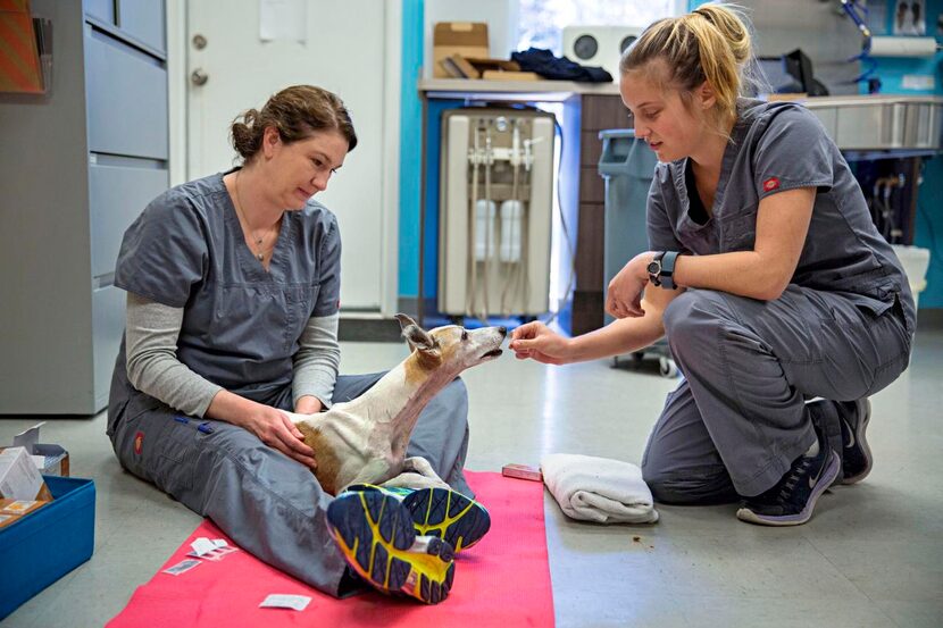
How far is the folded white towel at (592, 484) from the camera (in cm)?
187.0
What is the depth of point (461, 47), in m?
4.46
